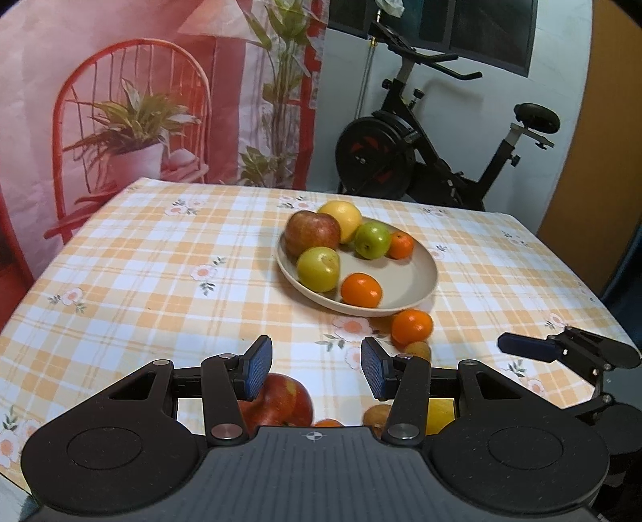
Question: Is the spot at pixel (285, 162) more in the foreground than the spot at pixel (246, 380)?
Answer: No

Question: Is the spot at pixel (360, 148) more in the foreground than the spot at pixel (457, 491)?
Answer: No

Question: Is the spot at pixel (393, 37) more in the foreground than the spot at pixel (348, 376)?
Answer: No

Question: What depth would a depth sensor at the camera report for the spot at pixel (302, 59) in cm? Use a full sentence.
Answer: The spot at pixel (302, 59) lies at roughly 83.0 cm from the camera.

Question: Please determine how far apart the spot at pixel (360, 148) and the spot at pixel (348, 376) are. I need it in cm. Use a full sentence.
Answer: distance from the spot at pixel (360, 148) to the spot at pixel (348, 376) is roughly 142.1 cm

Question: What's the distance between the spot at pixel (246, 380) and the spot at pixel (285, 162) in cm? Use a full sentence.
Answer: The straight-line distance between the spot at pixel (246, 380) and the spot at pixel (285, 162) is 101.7 cm.

